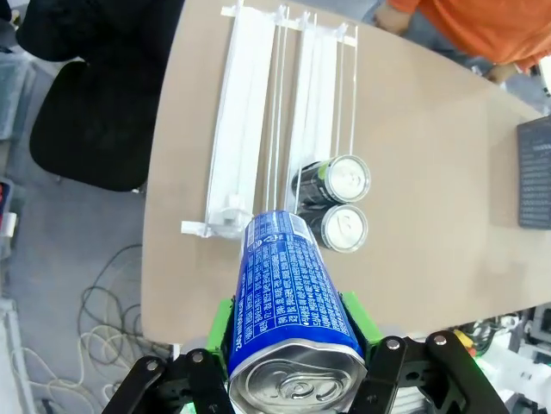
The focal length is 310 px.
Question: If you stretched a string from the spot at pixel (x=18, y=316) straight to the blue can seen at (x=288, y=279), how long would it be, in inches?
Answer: 64

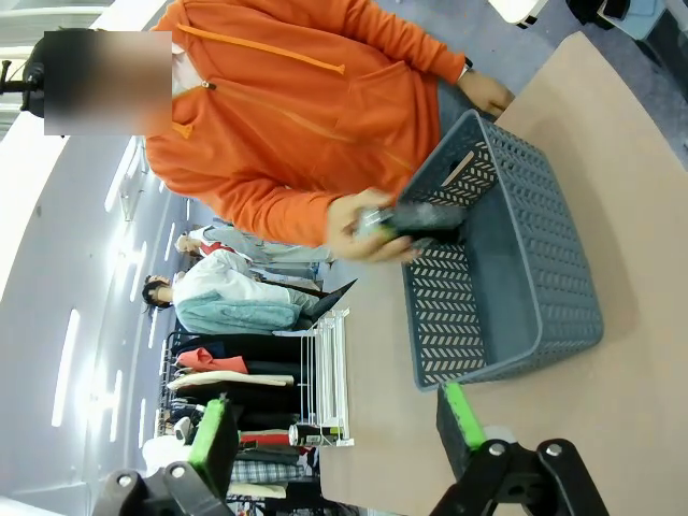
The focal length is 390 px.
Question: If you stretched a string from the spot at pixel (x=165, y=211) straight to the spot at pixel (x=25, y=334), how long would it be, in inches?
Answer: 124

